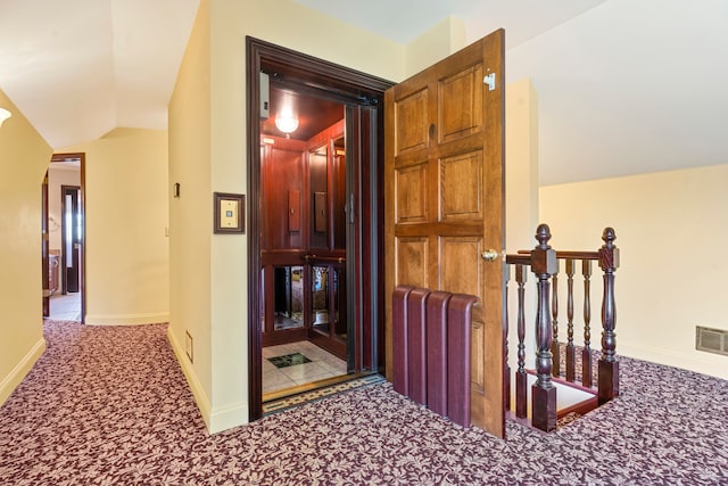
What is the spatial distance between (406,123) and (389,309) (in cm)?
128

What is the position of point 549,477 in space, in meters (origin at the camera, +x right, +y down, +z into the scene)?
(0.80, 1.00, 1.52)

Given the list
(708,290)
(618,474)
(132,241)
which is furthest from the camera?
(132,241)

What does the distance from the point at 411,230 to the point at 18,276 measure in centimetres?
300

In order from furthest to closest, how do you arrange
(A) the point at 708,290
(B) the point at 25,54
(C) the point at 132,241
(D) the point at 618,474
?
(C) the point at 132,241 → (A) the point at 708,290 → (B) the point at 25,54 → (D) the point at 618,474

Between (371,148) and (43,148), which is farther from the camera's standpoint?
(43,148)

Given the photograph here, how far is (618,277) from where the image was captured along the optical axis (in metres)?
3.57

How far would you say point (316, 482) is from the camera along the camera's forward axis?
1.49 metres

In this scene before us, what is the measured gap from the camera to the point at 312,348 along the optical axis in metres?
3.60

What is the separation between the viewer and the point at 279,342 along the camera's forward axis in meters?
3.75

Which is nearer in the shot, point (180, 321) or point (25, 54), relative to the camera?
point (25, 54)

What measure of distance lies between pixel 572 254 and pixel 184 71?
10.2 ft

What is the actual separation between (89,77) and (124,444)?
264 centimetres

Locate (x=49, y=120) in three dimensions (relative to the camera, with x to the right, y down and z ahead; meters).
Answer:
(-2.68, -1.05, 3.02)

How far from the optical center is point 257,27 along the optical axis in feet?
6.64

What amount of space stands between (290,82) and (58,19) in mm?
1263

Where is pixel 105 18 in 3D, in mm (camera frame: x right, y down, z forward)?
(-1577, -1366, 2156)

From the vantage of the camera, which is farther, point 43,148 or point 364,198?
point 43,148

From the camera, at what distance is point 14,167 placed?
8.64 feet

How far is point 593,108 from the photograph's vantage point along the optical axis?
2887 millimetres

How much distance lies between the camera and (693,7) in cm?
201

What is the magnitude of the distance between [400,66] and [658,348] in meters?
3.45

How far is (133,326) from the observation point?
4387 millimetres
